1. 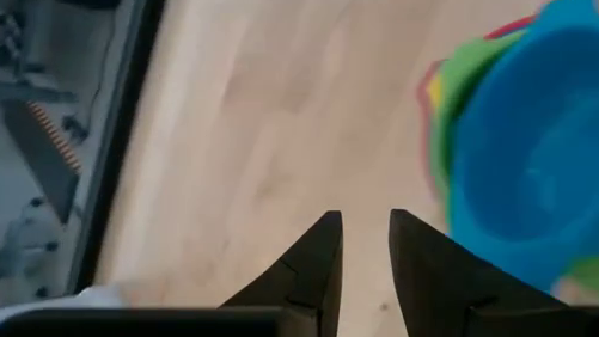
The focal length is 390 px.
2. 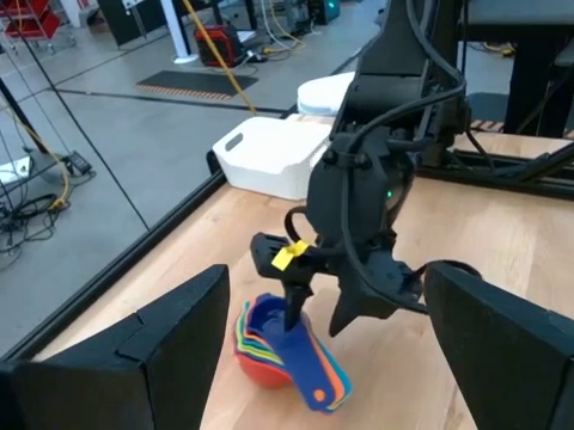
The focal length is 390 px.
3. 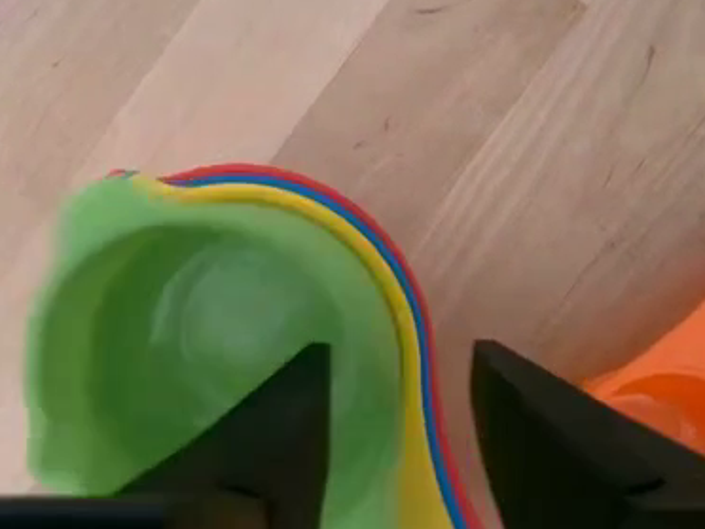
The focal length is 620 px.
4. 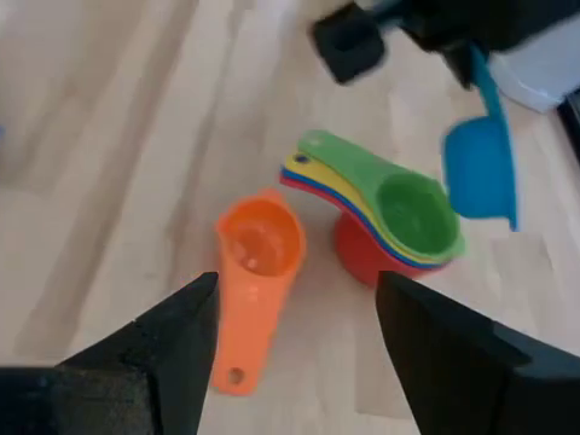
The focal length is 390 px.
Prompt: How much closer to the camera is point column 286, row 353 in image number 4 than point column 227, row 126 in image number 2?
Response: 272 cm.

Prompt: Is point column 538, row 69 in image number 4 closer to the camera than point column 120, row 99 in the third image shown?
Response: No.

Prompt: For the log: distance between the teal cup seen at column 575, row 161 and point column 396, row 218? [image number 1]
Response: 6 cm.

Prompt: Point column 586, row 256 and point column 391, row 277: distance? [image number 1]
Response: 13 cm.

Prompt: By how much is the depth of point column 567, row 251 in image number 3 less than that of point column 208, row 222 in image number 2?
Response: 50 cm.

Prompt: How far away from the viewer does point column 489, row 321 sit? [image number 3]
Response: 18 cm.

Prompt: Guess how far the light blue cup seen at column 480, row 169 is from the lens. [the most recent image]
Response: 22 cm.

